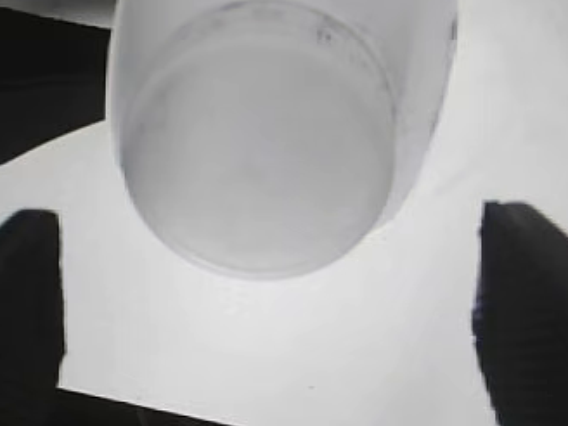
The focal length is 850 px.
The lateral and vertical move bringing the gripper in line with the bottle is 2.3 cm right and 2.8 cm up.
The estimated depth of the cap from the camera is 11.6 cm.
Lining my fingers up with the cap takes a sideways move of 0.2 cm left.
